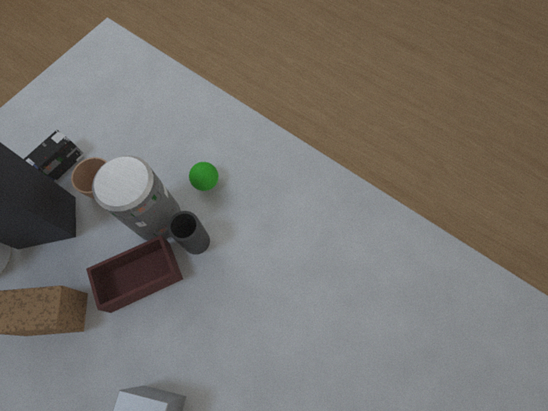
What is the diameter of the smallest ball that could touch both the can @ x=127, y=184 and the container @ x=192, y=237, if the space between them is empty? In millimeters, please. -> 12 mm
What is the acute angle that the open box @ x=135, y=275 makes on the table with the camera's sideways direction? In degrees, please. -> 25 degrees
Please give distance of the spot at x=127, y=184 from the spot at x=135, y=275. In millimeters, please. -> 141 mm
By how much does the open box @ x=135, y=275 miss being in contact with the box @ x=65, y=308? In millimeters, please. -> 20 mm
